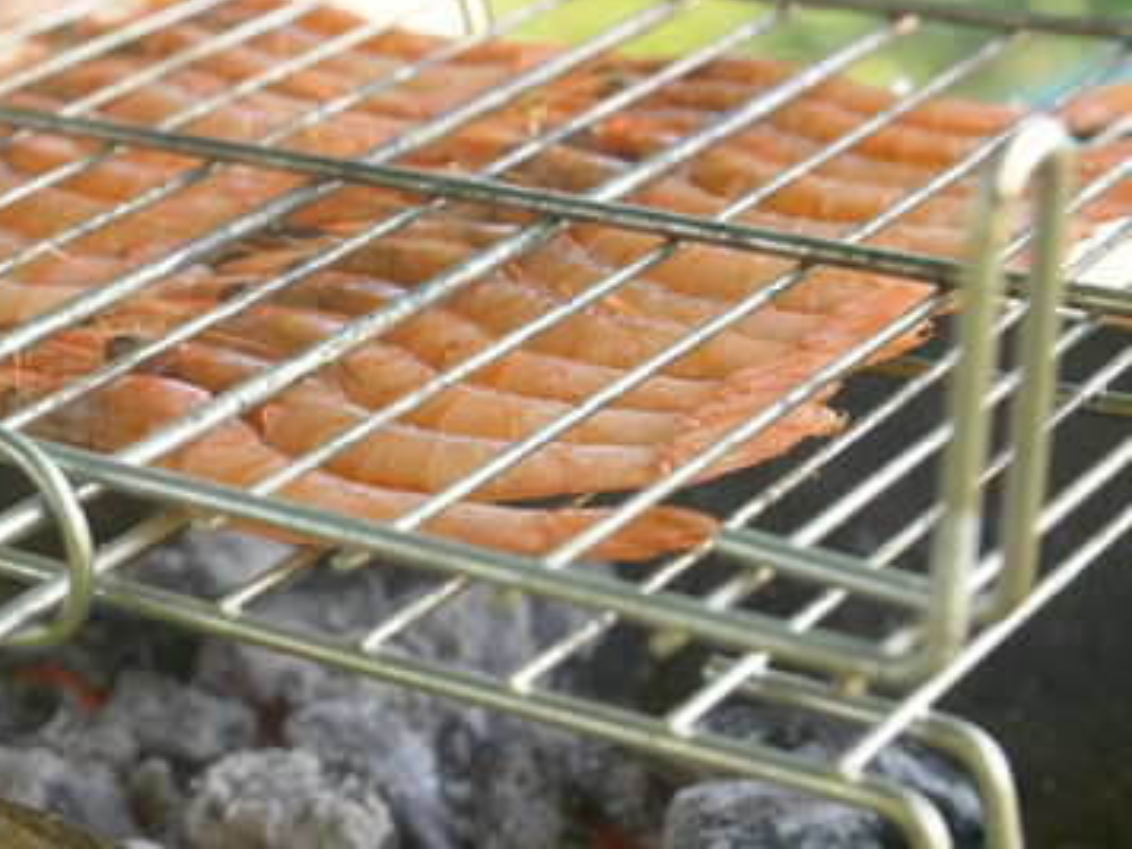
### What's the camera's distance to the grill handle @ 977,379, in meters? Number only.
0.59

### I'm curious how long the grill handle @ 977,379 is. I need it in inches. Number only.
4

